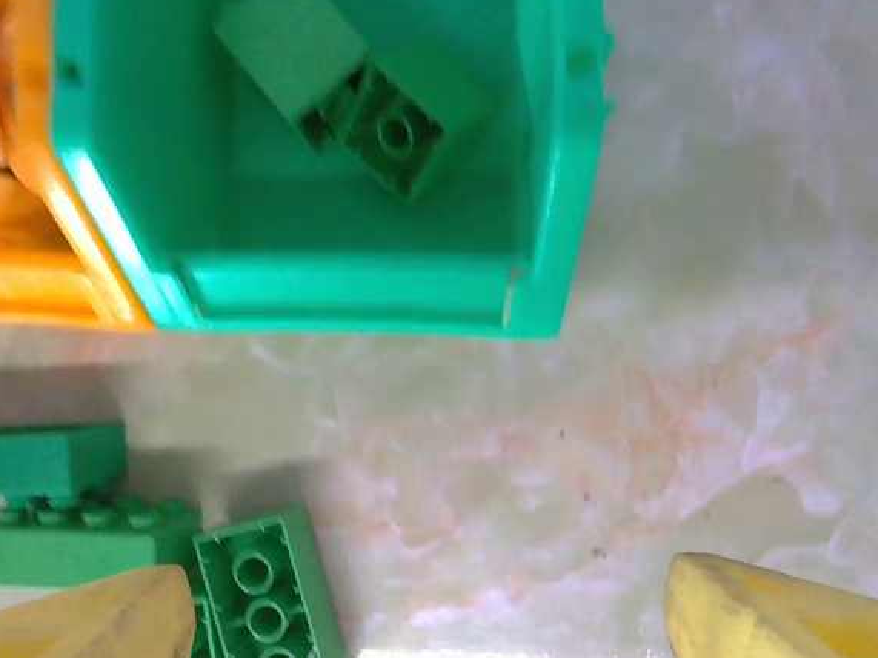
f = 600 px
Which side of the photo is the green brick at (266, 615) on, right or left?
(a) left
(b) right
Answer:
a
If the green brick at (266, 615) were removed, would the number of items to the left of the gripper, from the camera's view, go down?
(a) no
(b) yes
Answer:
b
